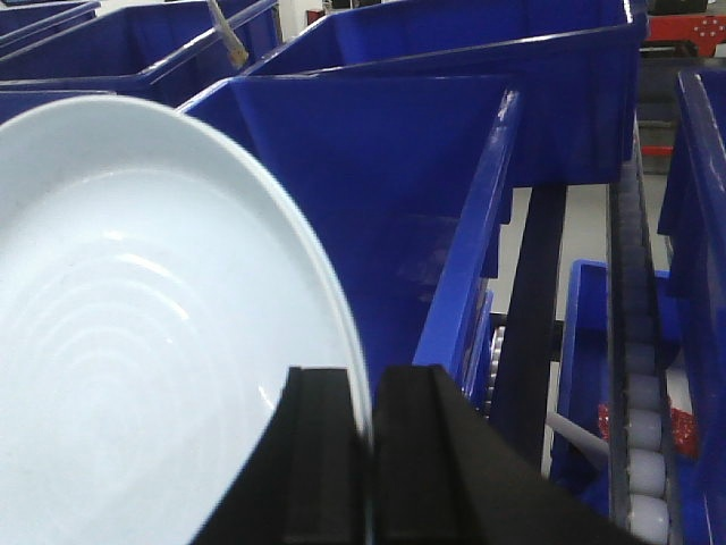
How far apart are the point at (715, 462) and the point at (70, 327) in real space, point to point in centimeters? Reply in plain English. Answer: The Euclidean distance from the point at (715, 462) to the point at (70, 327) measures 36.1 cm.
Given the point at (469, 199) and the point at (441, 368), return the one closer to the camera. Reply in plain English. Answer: Checking the point at (469, 199) against the point at (441, 368), the one with less depth is the point at (441, 368).
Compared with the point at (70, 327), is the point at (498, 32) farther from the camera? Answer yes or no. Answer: yes
